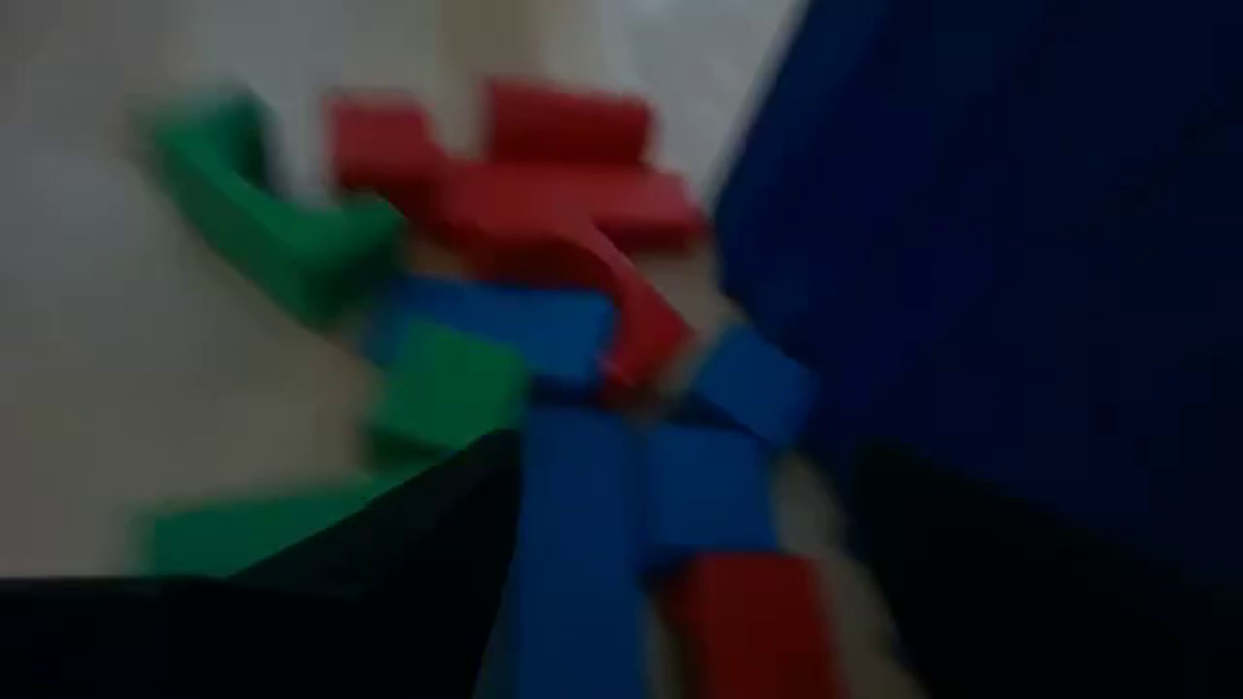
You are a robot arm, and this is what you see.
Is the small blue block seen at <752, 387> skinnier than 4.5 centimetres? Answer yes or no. Yes
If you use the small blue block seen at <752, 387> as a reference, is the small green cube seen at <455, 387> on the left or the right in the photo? Left
